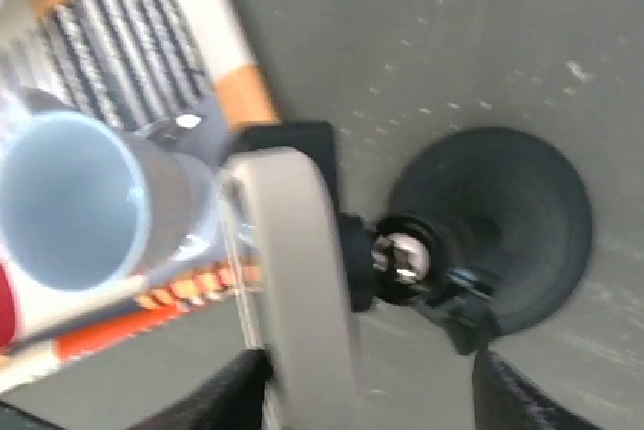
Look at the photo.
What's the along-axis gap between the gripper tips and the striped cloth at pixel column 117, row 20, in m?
Approx. 0.269m
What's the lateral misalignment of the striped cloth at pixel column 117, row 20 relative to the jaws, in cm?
Left 15.8cm
